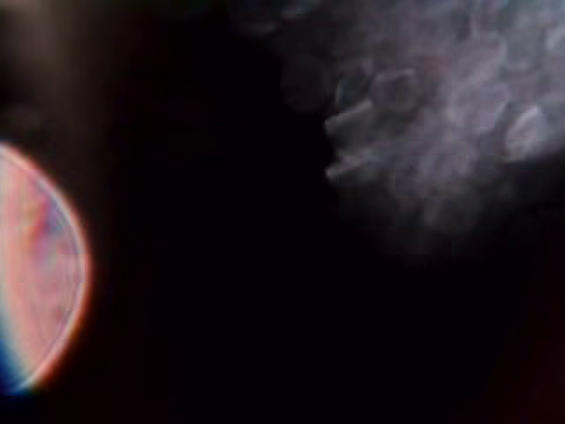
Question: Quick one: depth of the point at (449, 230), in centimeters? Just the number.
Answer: 11.1

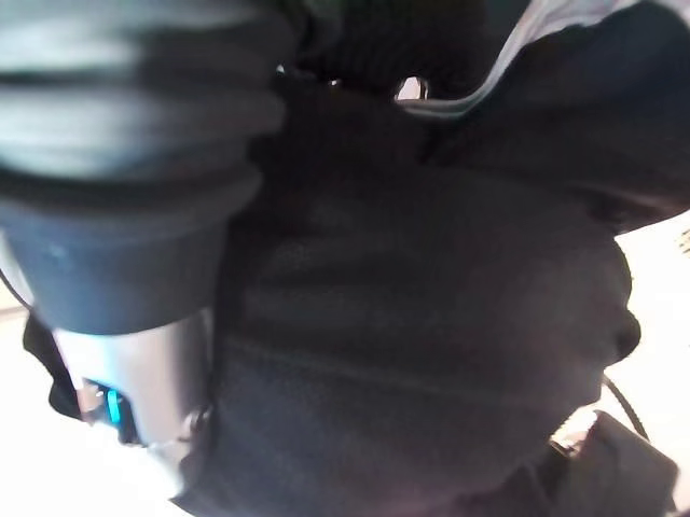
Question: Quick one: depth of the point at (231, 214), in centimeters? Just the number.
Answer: 8.2

